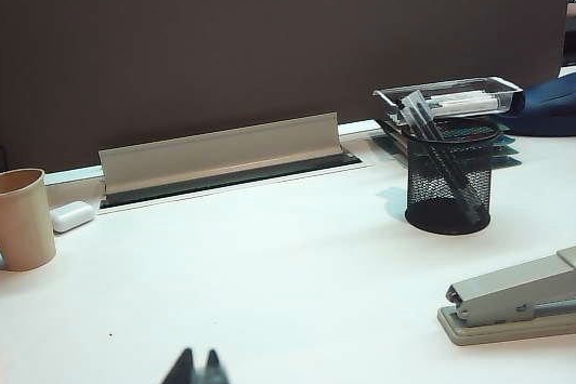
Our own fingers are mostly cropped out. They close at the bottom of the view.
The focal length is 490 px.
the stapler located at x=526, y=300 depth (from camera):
347 mm.
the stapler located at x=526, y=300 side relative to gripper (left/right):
Right.
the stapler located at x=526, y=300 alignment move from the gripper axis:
Right by 204 mm, down by 168 mm.
